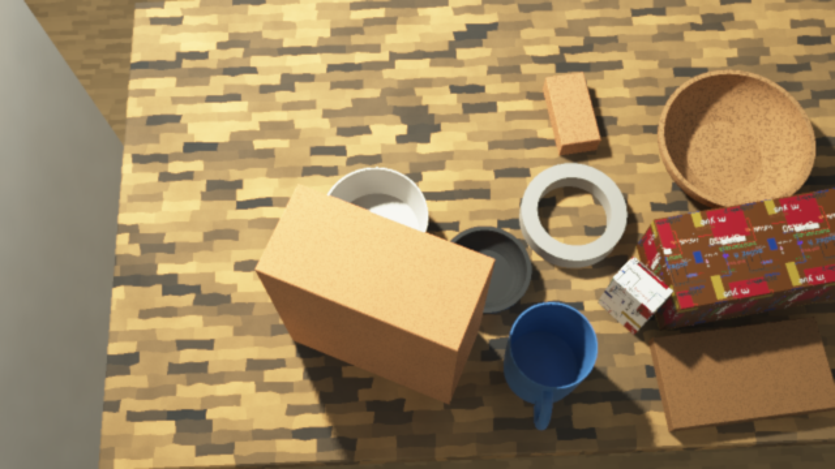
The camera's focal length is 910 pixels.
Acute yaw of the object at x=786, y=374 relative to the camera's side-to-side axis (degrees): 7 degrees
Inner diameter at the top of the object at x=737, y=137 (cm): 15.0 cm
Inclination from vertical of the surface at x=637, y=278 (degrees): 90 degrees
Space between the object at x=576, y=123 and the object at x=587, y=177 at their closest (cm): 2.1 cm
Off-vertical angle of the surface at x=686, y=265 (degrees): 90 degrees
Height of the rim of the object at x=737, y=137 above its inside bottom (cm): 4.3 cm
